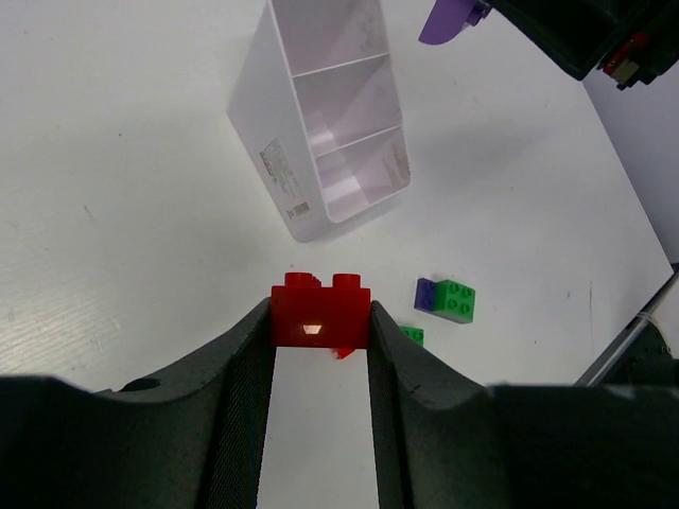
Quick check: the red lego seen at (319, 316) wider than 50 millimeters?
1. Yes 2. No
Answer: 2. No
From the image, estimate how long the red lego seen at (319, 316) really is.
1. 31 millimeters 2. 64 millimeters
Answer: 1. 31 millimeters
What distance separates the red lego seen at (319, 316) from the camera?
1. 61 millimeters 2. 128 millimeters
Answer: 2. 128 millimeters
